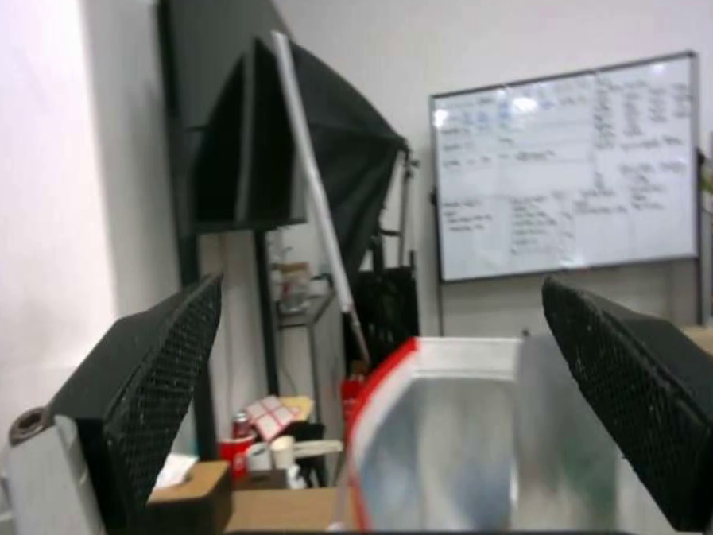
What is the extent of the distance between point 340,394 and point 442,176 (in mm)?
1260

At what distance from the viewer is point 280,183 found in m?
1.296

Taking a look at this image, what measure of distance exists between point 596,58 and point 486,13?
718 mm

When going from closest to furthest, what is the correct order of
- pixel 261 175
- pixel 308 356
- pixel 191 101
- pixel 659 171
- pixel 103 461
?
pixel 103 461
pixel 191 101
pixel 261 175
pixel 308 356
pixel 659 171

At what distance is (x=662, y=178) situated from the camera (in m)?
2.369

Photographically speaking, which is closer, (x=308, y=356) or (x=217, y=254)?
(x=217, y=254)

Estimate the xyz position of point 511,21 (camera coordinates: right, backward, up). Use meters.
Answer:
(1.000, -2.499, 1.196)

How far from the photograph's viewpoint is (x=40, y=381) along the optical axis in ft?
2.524

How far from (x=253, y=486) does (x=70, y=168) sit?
749 mm

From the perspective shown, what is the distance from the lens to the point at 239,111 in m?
1.007

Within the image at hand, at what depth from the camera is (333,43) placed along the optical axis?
8.695 ft

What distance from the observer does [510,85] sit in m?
2.392

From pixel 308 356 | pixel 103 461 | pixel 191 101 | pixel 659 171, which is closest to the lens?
pixel 103 461

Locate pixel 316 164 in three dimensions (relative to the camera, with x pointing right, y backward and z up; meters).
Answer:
(-0.128, -1.223, 0.245)

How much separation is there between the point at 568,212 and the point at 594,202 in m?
0.163

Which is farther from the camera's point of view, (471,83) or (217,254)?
(471,83)

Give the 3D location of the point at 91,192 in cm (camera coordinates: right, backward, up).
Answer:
(-52.1, -73.9, 11.0)

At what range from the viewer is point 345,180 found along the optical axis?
1.283 metres

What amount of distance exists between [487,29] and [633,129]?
100.2 cm

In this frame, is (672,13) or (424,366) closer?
(424,366)

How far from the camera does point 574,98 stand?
2367 mm

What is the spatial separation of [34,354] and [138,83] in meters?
0.486

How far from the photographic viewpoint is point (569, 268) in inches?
96.74
